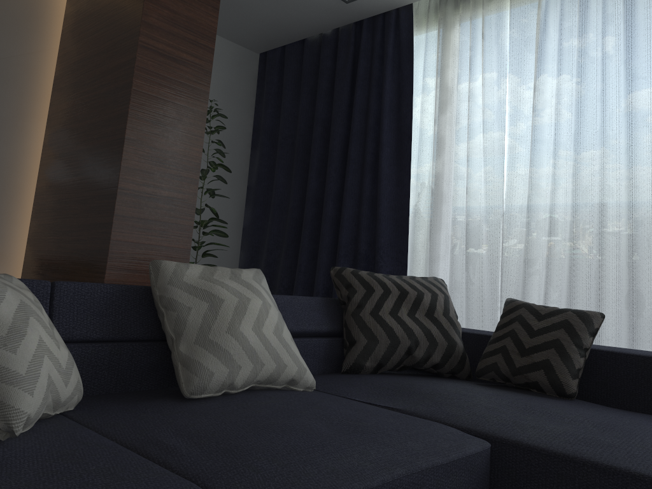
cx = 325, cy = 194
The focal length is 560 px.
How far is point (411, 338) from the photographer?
2.30 m

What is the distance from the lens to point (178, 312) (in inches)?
64.3

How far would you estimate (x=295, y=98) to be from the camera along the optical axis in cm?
445

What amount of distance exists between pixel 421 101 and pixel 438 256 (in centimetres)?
102

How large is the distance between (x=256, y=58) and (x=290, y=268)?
1.85 meters

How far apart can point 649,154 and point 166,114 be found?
243 centimetres

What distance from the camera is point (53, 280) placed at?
303cm

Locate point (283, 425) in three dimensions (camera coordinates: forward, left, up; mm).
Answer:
(1337, 102, -549)

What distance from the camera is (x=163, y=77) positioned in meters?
2.93

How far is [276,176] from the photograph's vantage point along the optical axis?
14.4 ft

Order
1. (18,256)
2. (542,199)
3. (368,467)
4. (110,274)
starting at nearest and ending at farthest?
(368,467)
(110,274)
(542,199)
(18,256)

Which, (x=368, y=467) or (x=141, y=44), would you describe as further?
(x=141, y=44)

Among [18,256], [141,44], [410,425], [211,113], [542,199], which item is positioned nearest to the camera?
[410,425]

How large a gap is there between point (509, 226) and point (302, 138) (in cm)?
177

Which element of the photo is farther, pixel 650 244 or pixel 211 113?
pixel 211 113

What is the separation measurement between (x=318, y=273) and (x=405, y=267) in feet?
2.22

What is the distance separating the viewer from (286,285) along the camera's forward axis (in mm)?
4147

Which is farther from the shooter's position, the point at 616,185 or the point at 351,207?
the point at 351,207

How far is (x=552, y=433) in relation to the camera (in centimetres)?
149

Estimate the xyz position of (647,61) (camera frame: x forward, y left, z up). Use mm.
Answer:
(2838, -1621, 670)

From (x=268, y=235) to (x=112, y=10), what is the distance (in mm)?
1952

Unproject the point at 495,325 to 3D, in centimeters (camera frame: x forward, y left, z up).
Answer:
(309, -93, -72)

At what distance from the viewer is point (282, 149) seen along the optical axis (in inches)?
173
